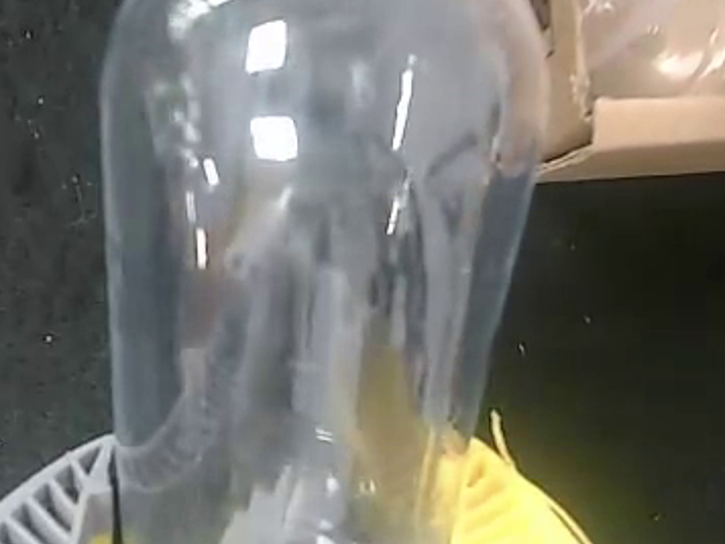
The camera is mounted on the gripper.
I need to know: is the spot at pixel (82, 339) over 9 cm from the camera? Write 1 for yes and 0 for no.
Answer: 1
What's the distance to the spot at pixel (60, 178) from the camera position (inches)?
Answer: The camera is 7.8 in from the spot at pixel (60, 178).
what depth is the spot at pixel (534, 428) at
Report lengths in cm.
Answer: It's 19.5 cm away.
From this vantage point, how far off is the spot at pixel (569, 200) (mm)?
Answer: Maybe 199 mm.
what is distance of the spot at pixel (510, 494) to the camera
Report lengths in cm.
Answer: 11.4 cm or so.
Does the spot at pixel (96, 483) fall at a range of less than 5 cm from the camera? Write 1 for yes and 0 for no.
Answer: 0
